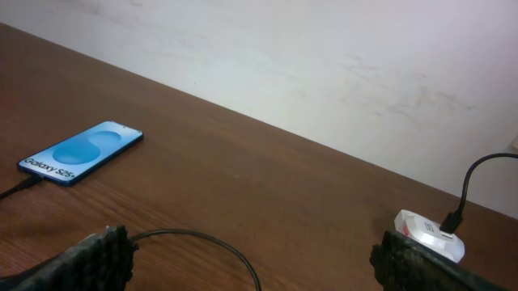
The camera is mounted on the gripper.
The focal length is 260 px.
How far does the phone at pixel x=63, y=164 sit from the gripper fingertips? 34.7 cm
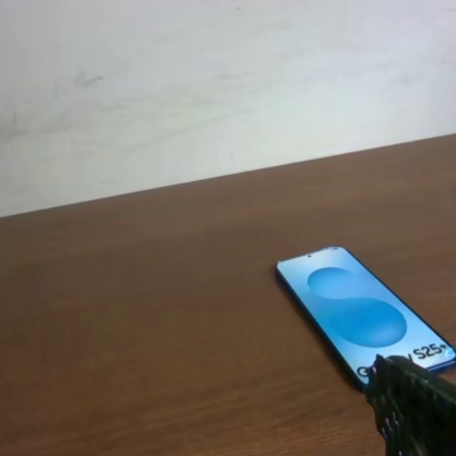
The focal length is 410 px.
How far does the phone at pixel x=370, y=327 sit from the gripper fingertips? 26.7 cm
